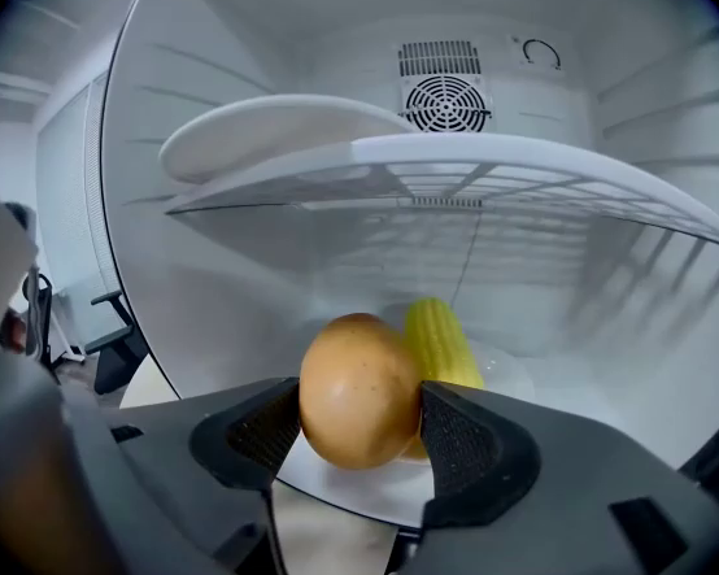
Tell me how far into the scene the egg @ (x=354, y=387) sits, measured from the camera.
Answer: I'd say 71 mm.
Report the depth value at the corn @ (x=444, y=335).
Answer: That's 140 mm.
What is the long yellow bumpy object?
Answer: It is an ear of corn.
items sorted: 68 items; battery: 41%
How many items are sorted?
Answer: 68 items
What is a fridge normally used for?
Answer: It is used to keep food and drinks cold and fresh.
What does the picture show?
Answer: A gripper holds a brown egg inside a white fridge, with a yellow ear of corn behind it and a white plate on the shelf above.
